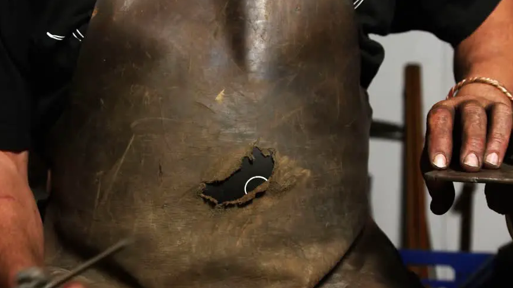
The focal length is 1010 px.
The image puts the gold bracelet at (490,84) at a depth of 112 cm.
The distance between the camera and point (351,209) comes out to 109 cm.
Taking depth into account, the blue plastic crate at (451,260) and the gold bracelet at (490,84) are 65 cm apart.
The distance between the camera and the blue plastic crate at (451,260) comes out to 171 cm.
